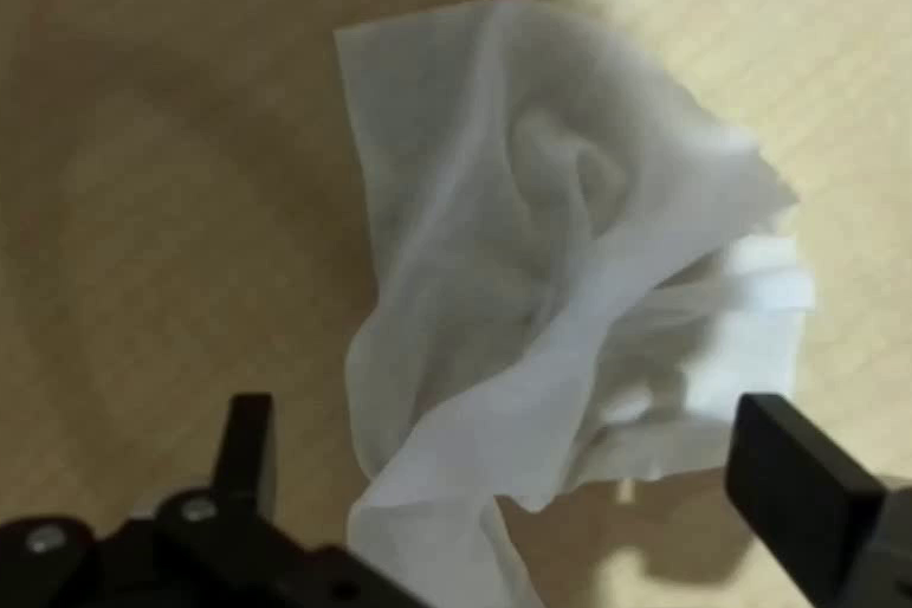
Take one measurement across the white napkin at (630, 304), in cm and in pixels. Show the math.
True size ≈ 9.1 cm
Opposite edges: (374, 311), (812, 300)
Size in pixels = √((812 - 374)² + (311 - 300)²) = 438 px
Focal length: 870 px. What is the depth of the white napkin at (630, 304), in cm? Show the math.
Depth = focal length × true size / size in pixels = 870 × 9.1 / 438 = 18.1 cm
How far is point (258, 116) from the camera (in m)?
0.18
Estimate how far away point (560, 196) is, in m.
0.17
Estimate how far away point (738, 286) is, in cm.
17.8
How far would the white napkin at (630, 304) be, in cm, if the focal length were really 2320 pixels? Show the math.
Depth = focal length × true size / size in pixels = 2320 × 9.1 / 438 = 48.2 cm
